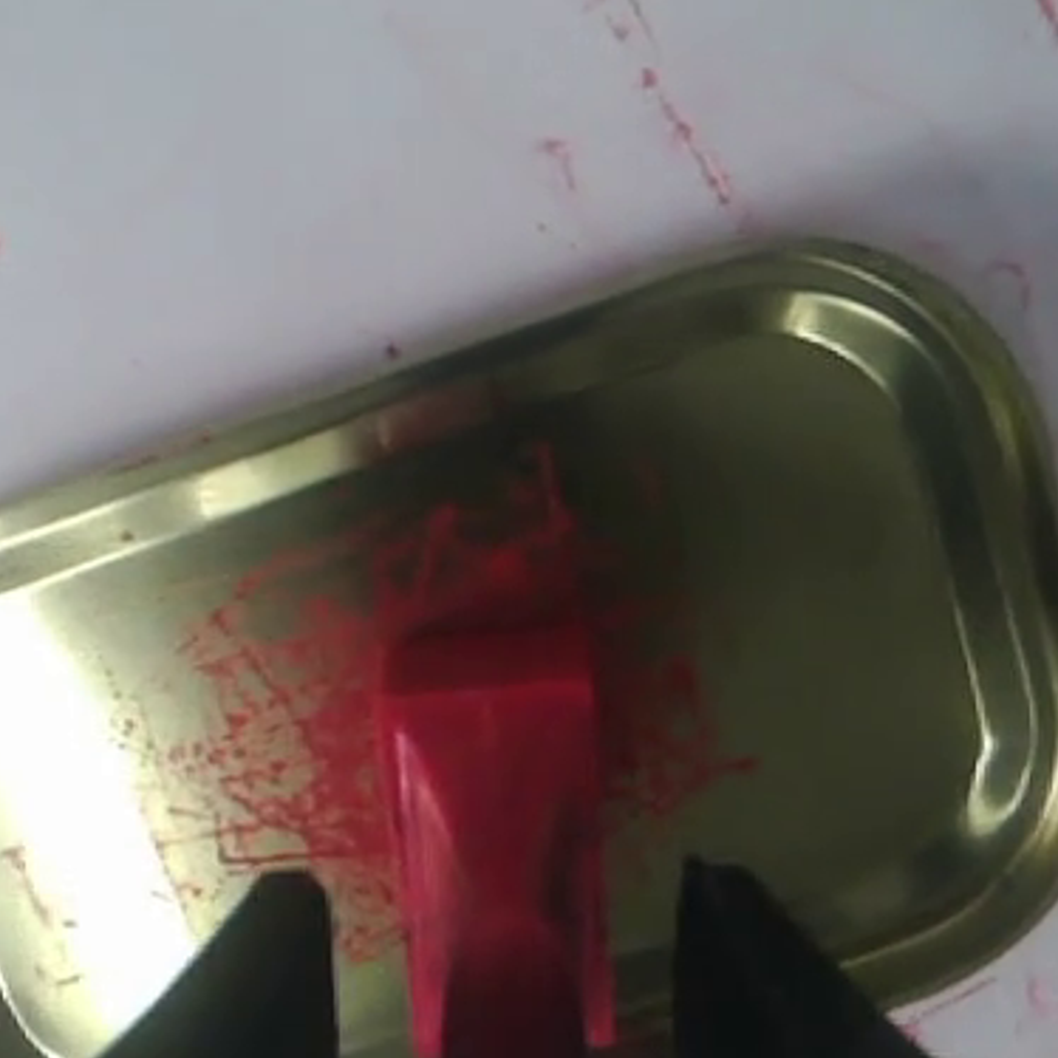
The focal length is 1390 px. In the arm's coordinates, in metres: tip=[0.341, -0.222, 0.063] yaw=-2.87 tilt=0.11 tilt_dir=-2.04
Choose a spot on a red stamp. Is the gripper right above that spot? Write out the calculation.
Red stamp: at (487, 748)
Where the gripper would land: (503, 969)
Error right in the picture ≈ 0.000 m
Error up in the picture ≈ 0.014 m
Picture right, in the arm's axes = (cos(yaw), sin(yaw)) = (cos(-2.87), sin(-2.87)) = (-0.963, -0.268)
Picture up, in the arm's axes = (-sin(yaw), cos(yaw)) = (0.268, -0.963)
Move = error right × picture right + error up × picture up = 0.000 × (-0.963, -0.268) + 0.014 × (0.268, -0.963) = (0.004, -0.013) m
Target = tip + move = (0.341, -0.222) + (0.004, -0.013) = (0.345, -0.235) m
Length of the move = √(0.004² + (-0.013)²) = 0.014 m
Lined up (within 0.02 m)? 0.014 < 0.02, so yes
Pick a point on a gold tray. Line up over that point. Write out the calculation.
Gold tray: at (855, 550)
Where the gripper would land: (503, 969)
Error right in the picture ≈ 0.041 m
Error up in the picture ≈ 0.028 m
Picture right, in the arm's axes = (cos(yaw), sin(yaw)) = (cos(-2.87), sin(-2.87)) = (-0.963, -0.268)
Picture up, in the arm's axes = (-sin(yaw), cos(yaw)) = (0.268, -0.963)
Move = error right × picture right + error up × picture up = 0.041 × (-0.963, -0.268) + 0.028 × (0.268, -0.963) = (-0.032, -0.038) m
Target = tip + move = (0.341, -0.222) + (-0.032, -0.038) = (0.309, -0.260) m
Length of the move = √((-0.032)² + (-0.038)²) = 0.050 m
Lined up already (within 0.02 m)? 0.050 ≥ 0.02, so no
